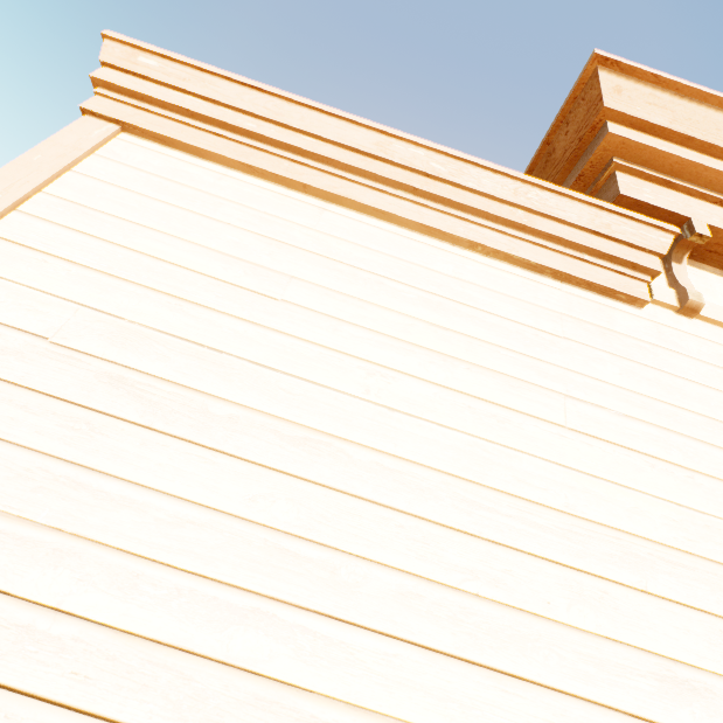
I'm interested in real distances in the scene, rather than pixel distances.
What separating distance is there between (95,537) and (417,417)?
1021 mm

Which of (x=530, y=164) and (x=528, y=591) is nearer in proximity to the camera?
(x=528, y=591)

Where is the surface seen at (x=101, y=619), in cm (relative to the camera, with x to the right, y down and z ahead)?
(-64, 63, 91)

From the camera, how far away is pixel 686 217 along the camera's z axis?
6.89 feet

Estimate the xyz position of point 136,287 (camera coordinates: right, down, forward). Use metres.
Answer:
(-0.86, -0.28, 1.44)

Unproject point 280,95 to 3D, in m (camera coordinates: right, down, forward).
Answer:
(-0.43, -1.43, 2.03)

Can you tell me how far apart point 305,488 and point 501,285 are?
1.34 metres

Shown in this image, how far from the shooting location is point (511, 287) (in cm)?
184

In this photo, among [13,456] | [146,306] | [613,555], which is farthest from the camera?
[146,306]

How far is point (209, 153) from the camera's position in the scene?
190cm

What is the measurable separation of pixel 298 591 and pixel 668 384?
1.78m

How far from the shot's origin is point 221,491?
1.12 metres

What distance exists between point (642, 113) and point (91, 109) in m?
3.01

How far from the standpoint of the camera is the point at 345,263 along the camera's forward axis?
172cm

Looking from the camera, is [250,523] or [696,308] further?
[696,308]

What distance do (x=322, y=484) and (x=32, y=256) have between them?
1397 millimetres

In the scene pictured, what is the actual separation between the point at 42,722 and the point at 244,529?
1.75ft

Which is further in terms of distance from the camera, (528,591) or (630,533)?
(630,533)

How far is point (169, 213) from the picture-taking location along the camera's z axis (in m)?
1.69

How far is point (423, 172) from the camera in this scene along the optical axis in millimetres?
2005

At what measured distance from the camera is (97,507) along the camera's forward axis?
1038mm

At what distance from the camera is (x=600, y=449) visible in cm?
143

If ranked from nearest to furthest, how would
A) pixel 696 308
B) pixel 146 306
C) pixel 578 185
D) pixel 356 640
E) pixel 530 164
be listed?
pixel 356 640, pixel 146 306, pixel 696 308, pixel 578 185, pixel 530 164
